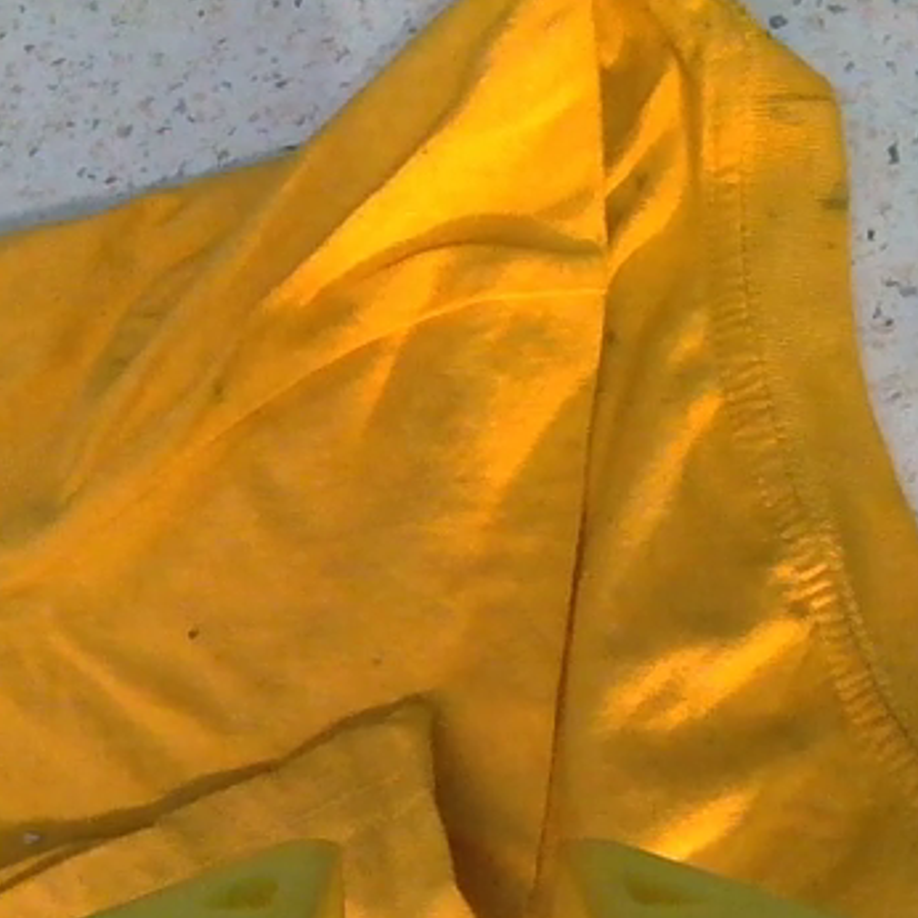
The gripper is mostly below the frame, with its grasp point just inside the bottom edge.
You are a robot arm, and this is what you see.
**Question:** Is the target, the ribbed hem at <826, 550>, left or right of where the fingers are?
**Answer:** Hmm, right.

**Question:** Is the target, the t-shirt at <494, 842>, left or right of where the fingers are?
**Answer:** Hmm, right.

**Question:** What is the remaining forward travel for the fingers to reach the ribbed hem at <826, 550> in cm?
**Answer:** Something like 10.6 cm.

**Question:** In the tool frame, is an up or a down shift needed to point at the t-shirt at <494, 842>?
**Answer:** Move down.

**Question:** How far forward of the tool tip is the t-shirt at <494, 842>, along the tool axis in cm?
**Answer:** About 8.5 cm along the axis.

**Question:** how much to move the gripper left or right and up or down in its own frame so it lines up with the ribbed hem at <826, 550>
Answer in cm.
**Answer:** Move 7.3 cm right and 2.3 cm down.

